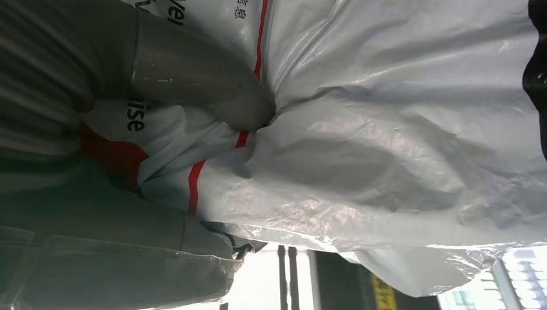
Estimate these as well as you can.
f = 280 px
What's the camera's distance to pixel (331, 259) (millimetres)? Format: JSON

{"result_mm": 307}

